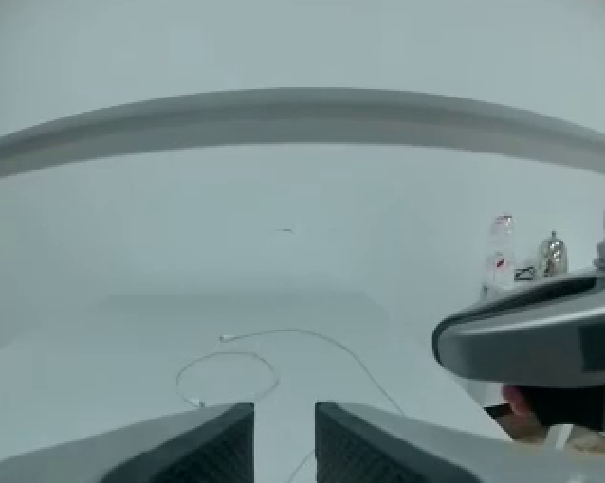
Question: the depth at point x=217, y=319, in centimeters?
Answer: 76.9 cm

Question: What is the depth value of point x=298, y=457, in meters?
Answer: 0.285 m

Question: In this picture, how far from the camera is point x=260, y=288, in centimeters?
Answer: 114.5 cm

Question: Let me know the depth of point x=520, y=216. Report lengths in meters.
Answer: 1.106 m

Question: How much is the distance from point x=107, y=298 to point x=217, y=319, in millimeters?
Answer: 567 mm

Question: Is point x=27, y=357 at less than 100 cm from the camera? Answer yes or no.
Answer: yes

